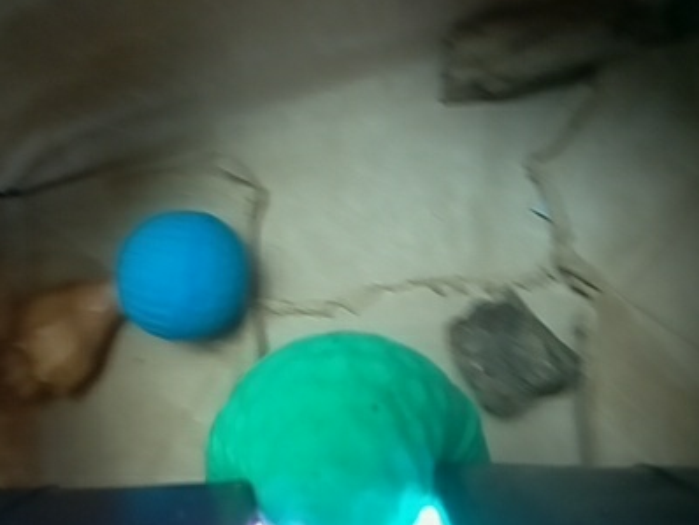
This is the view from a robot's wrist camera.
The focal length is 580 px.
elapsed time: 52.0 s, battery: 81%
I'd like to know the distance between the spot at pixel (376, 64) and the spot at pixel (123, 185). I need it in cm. About 10.0 cm.
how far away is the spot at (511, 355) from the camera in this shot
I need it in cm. 16.6 cm from the camera.
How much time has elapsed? 52.0 s
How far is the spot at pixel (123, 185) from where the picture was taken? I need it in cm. About 21.1 cm.
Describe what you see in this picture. A blue ball, a rounded green object near the gripper and a few rock-like lumps are on a pale, cracked-looking stone surface.
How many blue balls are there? One
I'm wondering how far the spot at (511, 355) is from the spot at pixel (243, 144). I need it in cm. Somewhere around 11.6 cm.
